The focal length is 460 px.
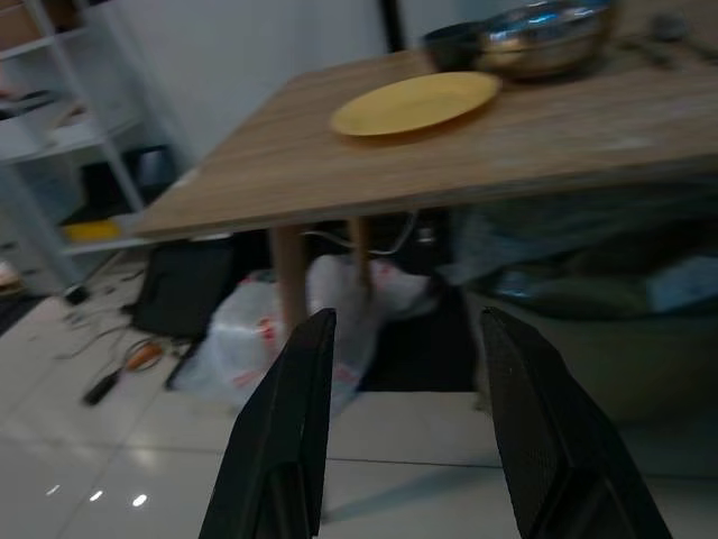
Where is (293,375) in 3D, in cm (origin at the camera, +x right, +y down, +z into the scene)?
(-1.2, 2.0, 8.0)

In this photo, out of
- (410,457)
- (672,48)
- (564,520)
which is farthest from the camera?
(410,457)

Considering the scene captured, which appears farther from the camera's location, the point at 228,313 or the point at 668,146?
the point at 228,313

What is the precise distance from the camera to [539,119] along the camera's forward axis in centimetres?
45.1

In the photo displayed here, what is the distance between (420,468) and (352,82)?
74.2cm

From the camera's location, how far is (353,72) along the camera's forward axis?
85.3 cm

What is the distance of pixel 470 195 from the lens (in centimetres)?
40.3

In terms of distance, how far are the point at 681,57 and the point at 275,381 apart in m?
0.59

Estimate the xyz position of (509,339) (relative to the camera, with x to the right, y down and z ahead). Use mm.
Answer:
(30, 15, 89)

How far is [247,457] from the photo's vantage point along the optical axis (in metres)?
0.07

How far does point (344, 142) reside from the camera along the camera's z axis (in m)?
0.55

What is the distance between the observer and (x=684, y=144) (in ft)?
1.15

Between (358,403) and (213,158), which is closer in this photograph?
(213,158)

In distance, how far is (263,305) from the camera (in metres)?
1.12

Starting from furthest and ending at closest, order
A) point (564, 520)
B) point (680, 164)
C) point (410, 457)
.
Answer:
1. point (410, 457)
2. point (680, 164)
3. point (564, 520)

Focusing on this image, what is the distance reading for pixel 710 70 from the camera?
440 millimetres

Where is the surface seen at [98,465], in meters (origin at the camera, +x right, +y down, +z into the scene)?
(-0.638, 0.492, 1.087)

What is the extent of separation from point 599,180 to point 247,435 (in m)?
0.38

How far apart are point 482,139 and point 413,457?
0.69m

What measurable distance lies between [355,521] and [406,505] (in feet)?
0.33

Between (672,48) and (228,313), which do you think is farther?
(228,313)

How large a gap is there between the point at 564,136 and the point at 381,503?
0.73 meters

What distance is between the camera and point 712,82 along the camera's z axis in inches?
16.49
